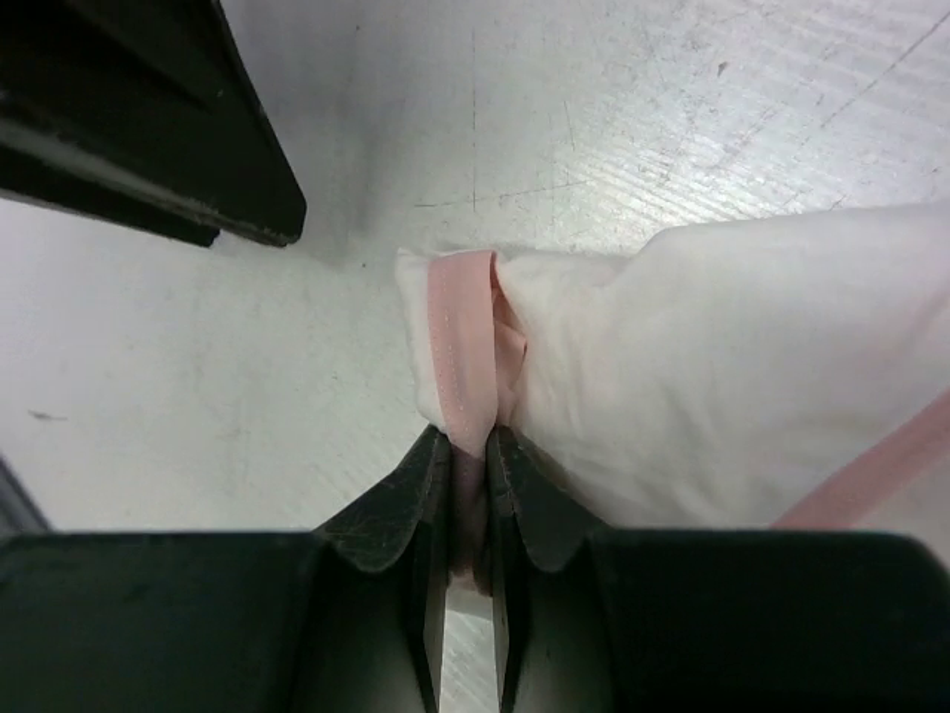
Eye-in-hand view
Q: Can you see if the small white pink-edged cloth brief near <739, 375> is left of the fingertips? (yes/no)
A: No.
